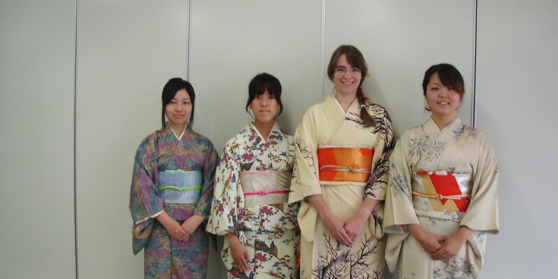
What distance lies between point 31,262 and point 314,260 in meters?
2.38

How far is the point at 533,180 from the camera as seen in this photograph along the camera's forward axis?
2268mm

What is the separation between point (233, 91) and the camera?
9.25 ft

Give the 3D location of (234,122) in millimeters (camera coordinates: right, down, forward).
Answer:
(-310, -120, 2820)

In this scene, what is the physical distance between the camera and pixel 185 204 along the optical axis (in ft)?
7.91

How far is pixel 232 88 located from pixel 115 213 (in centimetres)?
130

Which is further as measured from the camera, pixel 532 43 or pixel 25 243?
pixel 25 243

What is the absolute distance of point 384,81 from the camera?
8.21ft

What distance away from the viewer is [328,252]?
7.04 feet

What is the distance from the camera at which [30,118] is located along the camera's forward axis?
10.4 ft

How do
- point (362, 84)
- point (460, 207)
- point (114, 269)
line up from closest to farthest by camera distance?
point (460, 207) → point (362, 84) → point (114, 269)

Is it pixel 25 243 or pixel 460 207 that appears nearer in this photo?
pixel 460 207

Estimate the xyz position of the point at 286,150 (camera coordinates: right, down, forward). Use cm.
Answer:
(4, 6, 240)

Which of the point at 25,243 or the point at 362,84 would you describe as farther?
the point at 25,243

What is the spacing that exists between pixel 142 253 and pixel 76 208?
64 cm

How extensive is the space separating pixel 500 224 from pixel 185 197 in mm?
1844

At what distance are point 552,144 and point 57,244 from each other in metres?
3.44

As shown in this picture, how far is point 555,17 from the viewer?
2.27m

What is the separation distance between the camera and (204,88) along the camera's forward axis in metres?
2.87

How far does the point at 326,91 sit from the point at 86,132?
1.85m

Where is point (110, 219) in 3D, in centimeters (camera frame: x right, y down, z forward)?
(-127, 60, 303)

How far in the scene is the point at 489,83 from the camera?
91.8 inches

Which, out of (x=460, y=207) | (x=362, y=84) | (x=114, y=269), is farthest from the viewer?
(x=114, y=269)
